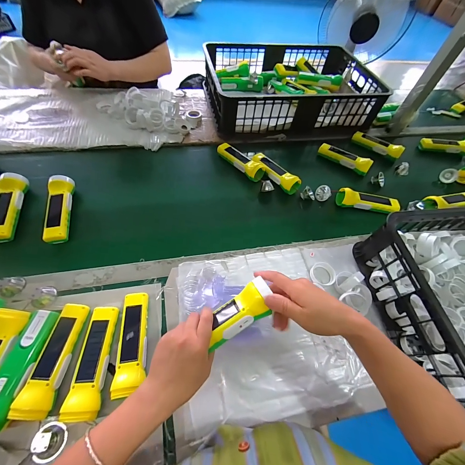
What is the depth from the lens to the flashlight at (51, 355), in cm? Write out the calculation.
Opposite edges: (86, 305), (23, 420)
Real span across the line of sight: about 21.5 cm
Span in the image = sqrt((86 - 23)^2 + (420 - 305)^2) = 131 px
Focal length: about 230 px
Distance = focal length * real span / span in the image = 230 * 21.5 / 131 = 37.7 cm
